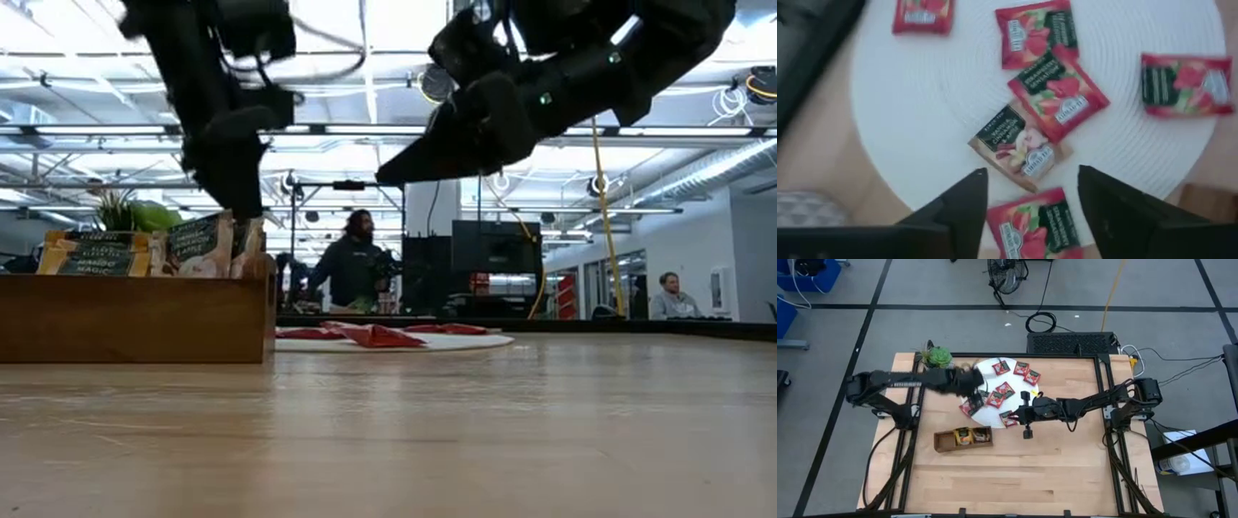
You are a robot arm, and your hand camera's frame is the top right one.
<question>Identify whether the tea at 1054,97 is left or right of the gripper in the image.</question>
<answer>right</answer>
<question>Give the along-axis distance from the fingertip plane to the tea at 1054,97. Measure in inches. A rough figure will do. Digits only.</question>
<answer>5</answer>
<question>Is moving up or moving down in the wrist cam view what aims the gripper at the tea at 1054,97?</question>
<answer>up</answer>
